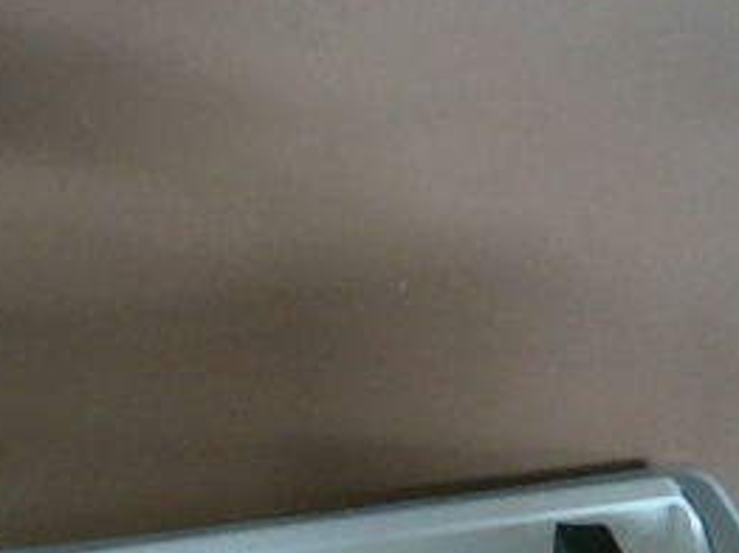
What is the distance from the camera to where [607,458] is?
408 millimetres

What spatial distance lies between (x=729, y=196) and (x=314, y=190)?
13.5 cm

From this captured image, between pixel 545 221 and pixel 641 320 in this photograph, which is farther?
pixel 641 320

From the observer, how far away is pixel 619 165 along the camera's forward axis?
34.9 centimetres

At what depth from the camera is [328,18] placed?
31.2 centimetres

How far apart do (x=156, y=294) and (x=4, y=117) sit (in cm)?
7.5

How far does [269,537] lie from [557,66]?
187mm

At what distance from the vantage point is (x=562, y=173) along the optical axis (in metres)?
0.35

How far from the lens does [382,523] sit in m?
0.39

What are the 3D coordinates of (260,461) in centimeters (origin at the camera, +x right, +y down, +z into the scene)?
(-3.8, 6.3, 38.8)

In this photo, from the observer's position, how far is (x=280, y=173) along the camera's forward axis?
33.4 centimetres

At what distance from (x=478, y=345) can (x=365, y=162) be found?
0.261 ft

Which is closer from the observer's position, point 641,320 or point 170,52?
point 170,52

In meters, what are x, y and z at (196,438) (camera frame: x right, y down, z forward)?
(-0.059, 0.054, 0.379)

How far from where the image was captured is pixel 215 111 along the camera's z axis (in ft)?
1.05

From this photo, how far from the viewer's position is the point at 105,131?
0.32m

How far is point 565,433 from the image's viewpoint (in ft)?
1.31

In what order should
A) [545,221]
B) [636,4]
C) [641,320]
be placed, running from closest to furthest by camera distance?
[636,4] → [545,221] → [641,320]

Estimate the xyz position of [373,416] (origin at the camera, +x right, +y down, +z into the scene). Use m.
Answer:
(0.001, 0.047, 0.385)

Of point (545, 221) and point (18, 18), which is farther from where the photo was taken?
point (545, 221)

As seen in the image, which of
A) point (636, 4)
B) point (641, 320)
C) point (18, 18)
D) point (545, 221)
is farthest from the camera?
point (641, 320)

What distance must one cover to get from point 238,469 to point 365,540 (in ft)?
0.16

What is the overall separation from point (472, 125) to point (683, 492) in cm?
15.8
